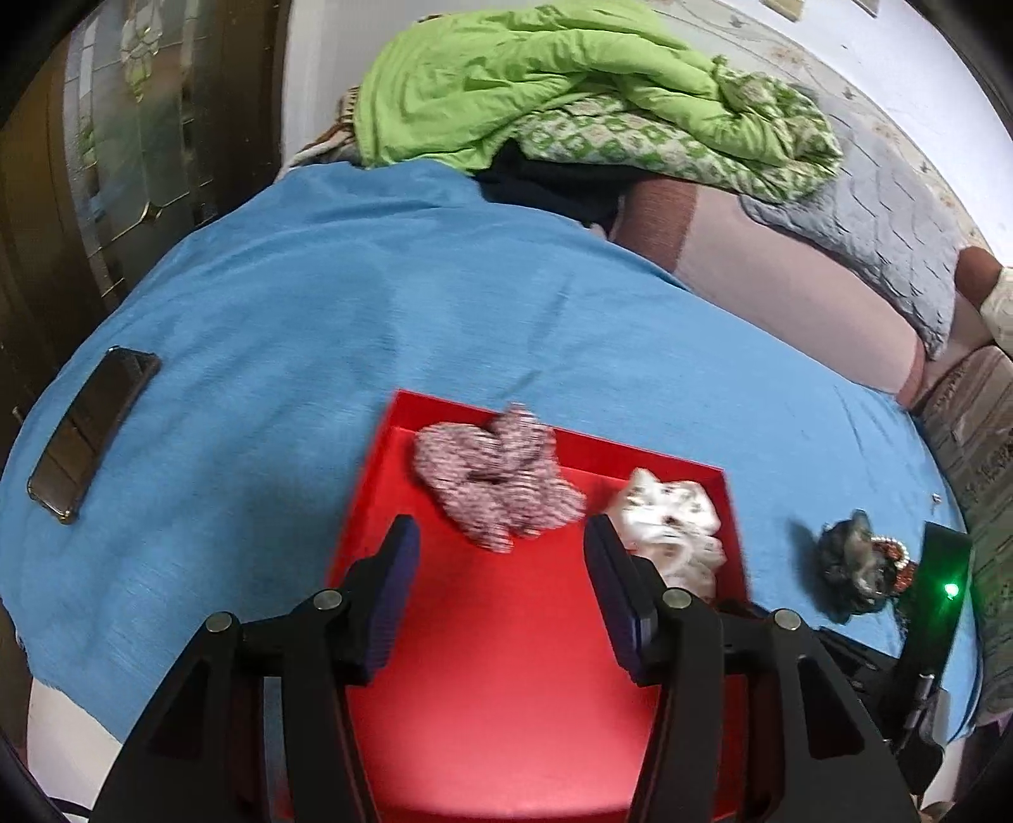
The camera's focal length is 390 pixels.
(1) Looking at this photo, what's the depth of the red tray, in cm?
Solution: 16.7
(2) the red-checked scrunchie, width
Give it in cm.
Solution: 7.2
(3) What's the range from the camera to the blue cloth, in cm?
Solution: 29.9
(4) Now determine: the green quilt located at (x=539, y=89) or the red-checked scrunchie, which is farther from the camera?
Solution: green quilt
